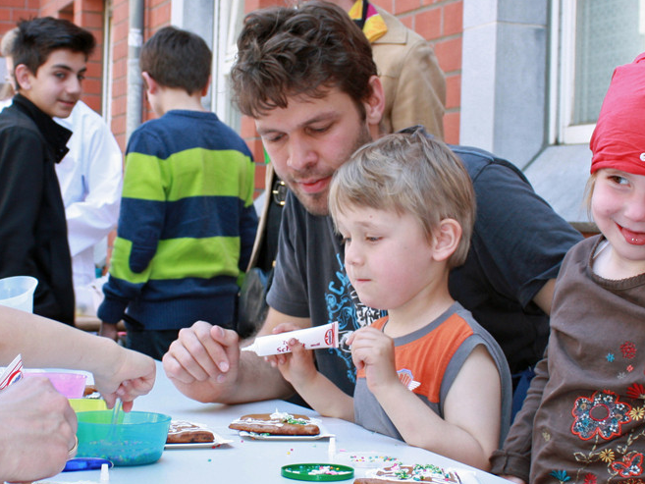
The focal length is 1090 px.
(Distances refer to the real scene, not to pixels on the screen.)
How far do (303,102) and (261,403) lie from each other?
0.65 metres

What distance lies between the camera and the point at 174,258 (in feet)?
13.2

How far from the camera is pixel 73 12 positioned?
31.0 feet

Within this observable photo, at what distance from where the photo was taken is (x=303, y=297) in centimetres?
261

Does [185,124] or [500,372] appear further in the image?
[185,124]

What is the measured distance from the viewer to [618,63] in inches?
140

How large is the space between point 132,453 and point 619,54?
2.52 m

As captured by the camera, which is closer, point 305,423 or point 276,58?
point 305,423

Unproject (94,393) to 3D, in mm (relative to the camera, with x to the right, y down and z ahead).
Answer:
(-441, 293, 2091)

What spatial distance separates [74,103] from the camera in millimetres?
4381

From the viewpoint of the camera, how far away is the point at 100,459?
61.6 inches

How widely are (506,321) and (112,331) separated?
2429 mm

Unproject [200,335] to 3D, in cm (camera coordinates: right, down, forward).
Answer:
(-24, 18, 213)

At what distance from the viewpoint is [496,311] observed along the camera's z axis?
90.0 inches

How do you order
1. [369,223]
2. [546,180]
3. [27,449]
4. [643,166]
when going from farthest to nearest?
[546,180] > [369,223] > [643,166] > [27,449]

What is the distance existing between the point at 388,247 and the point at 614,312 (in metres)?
0.45

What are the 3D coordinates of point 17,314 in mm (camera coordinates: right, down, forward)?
(-462, 110, 1630)

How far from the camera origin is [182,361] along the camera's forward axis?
213 cm

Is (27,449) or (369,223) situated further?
(369,223)

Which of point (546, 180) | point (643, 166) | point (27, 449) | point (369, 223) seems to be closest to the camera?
point (27, 449)

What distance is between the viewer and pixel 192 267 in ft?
13.2

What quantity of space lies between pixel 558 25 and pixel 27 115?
1933mm

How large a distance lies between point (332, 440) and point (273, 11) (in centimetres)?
109
